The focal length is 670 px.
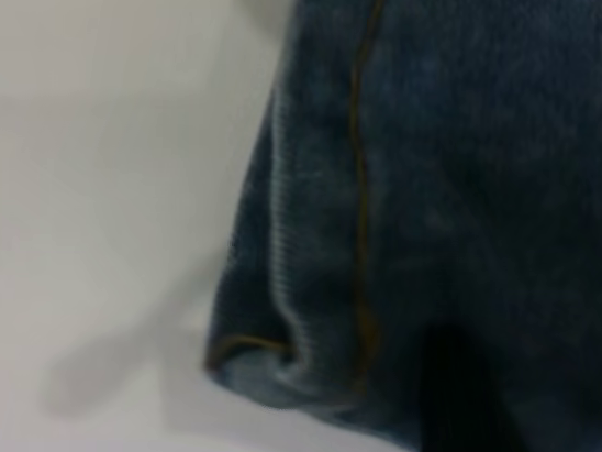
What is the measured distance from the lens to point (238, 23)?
0.401 feet

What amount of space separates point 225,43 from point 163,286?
0.155ft

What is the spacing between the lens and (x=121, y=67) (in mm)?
124

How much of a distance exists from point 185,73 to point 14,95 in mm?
32

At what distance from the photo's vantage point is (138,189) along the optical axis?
0.127 m

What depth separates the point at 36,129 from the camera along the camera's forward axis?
0.416 feet

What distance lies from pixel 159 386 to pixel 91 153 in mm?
47

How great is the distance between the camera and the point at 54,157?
12.8cm

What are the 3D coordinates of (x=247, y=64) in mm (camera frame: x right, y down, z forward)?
(-10, -30, 123)

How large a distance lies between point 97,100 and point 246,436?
7.1 cm

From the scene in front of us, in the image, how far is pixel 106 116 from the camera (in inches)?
4.95

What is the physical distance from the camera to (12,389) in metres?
0.135

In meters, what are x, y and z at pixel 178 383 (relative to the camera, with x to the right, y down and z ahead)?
(-0.024, 0.031, 0.133)

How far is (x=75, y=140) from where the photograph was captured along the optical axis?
12.7 cm

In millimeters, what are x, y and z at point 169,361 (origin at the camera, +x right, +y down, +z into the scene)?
(-26, 26, 132)

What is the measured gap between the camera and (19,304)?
13.2cm

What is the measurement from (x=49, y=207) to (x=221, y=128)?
0.119 feet
